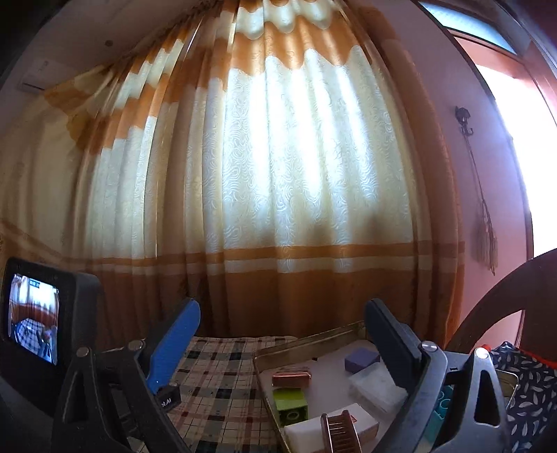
Question: Estimate the camera's range to point (162, 356).
1. 2.6 inches
2. 0.8 inches
3. 4.7 inches
4. 1.5 inches
Answer: 1

Question: Which object, point (267, 129) or point (417, 176), has more distance to the camera?
1. point (267, 129)
2. point (417, 176)
Answer: 1

Question: What's the camera depth reading for point (143, 167)?
1. 29.1 inches
2. 60.5 inches
Answer: 1

Question: Find the depth of point (431, 150).
1. 15.8 inches
2. 9.7 inches
3. 5.9 inches
Answer: 1

Question: Camera distance of point (144, 162)?
1. 29.1 inches
2. 56.4 inches
Answer: 1

Question: Please report the distance between the lens and point (387, 147).
1. 38.9 inches
2. 18.4 inches
Answer: 2

Question: Now find how far point (143, 167) is from point (417, 176).
1. 64.9 inches
2. 38.6 inches
Answer: 2

